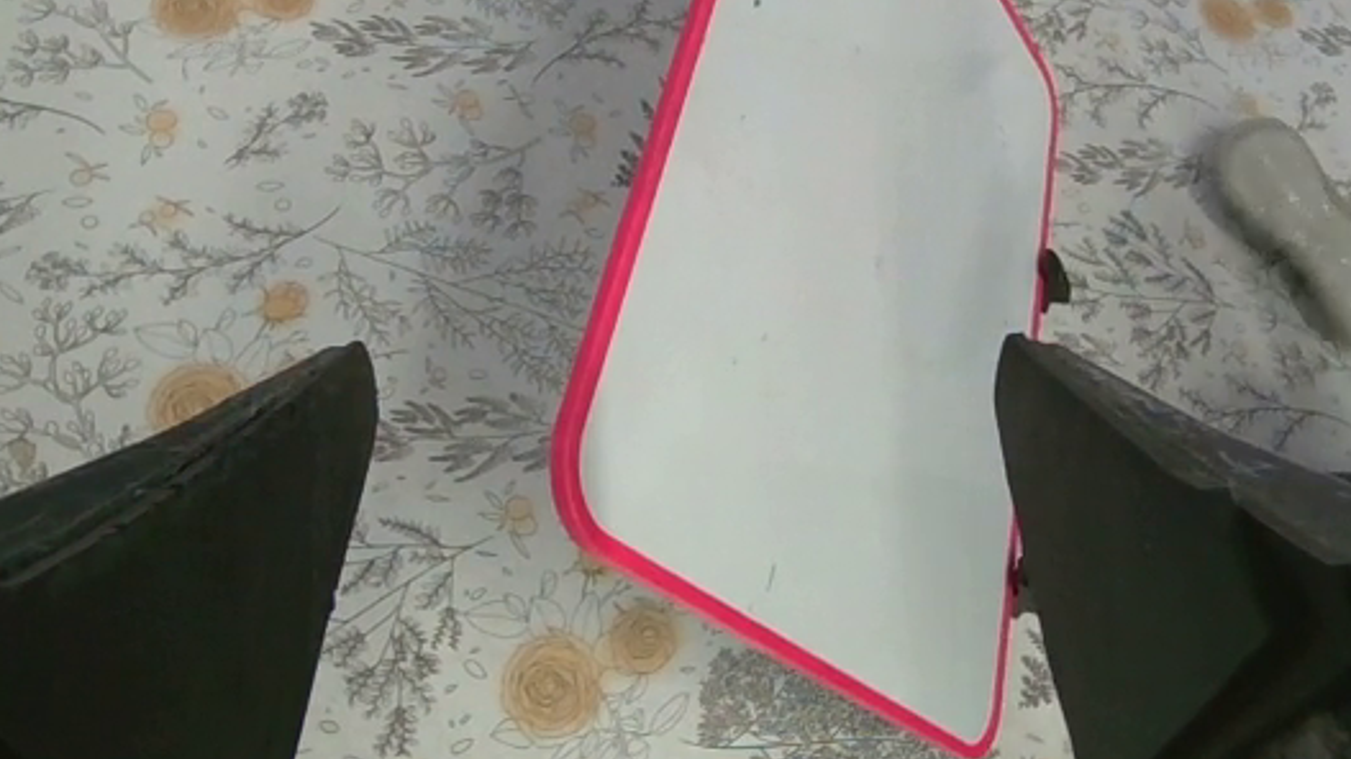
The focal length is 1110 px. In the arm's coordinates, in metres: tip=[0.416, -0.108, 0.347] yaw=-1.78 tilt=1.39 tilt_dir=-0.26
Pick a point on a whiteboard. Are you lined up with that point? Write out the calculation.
Whiteboard: at (772, 447)
Where the gripper would land if lowered vertically: (486, 681)
Error right in the image ≈ 0.070 m
Error up in the image ≈ 0.052 m
Image right, in the arm's axes = (cos(yaw), sin(yaw)) = (cos(-1.78), sin(-1.78)) = (-0.208, -0.978)
Image up, in the arm's axes = (-sin(yaw), cos(yaw)) = (0.978, -0.208)
Move = error right × image right + error up × image up = 0.070 × (-0.208, -0.978) + 0.052 × (0.978, -0.208) = (0.036, -0.079) m
New position = tip + move = (0.416, -0.108) + (0.036, -0.079) = (0.452, -0.187) m
Distance to move = √(0.036² + (-0.079)²) = 0.087 m
Lined up (within 0.02 m)? 0.087 ≥ 0.02, so no
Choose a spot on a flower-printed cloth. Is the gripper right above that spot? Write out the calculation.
Flower-printed cloth: at (34, 178)
Where the gripper would land if lowered vertically: (486, 681)
Error right in the image ≈ -0.214 m
Error up in the image ≈ 0.195 m
Image right, in the arm's axes = (cos(yaw), sin(yaw)) = (cos(-1.78), sin(-1.78)) = (-0.208, -0.978)
Image up, in the arm's axes = (-sin(yaw), cos(yaw)) = (0.978, -0.208)
Move = error right × image right + error up × image up = -0.214 × (-0.208, -0.978) + 0.195 × (0.978, -0.208) = (0.235, 0.169) m
New position = tip + move = (0.416, -0.108) + (0.235, 0.169) = (0.651, 0.061) m
Distance to move = √(0.235² + 0.169²) = 0.289 m
Lined up (within 0.02 m)? 0.289 ≥ 0.02, so no
